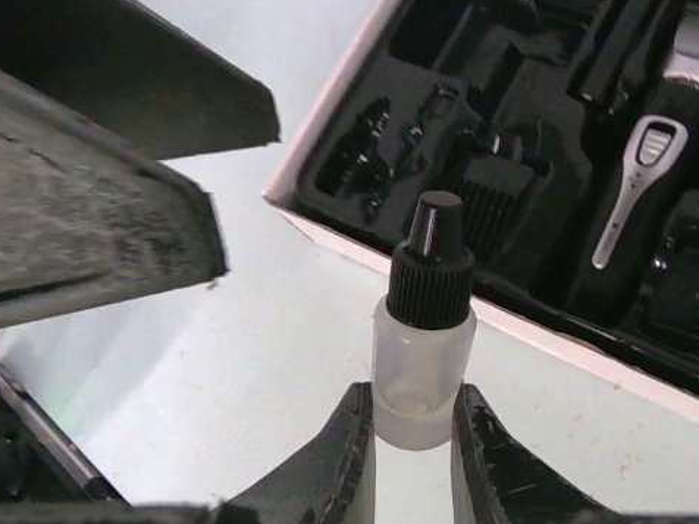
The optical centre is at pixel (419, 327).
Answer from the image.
Prompt: Using a camera-centered coordinate system with x right, y down, z forward, where is the small white bottle, in cm?
Response: [0.1, -0.2, 11.7]

